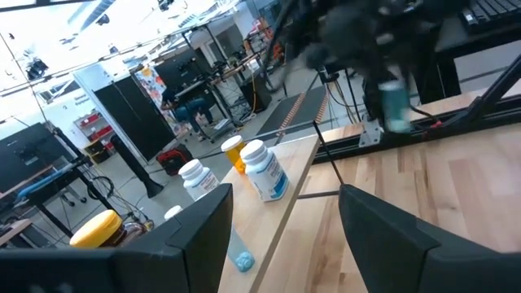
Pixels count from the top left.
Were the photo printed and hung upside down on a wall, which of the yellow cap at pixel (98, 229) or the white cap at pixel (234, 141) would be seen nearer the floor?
the white cap
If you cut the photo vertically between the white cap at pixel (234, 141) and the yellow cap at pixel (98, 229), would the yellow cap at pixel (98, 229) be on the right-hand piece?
no
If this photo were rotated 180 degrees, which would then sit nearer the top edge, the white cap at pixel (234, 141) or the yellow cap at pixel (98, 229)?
the yellow cap
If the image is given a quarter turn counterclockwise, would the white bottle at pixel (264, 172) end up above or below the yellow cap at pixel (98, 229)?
above
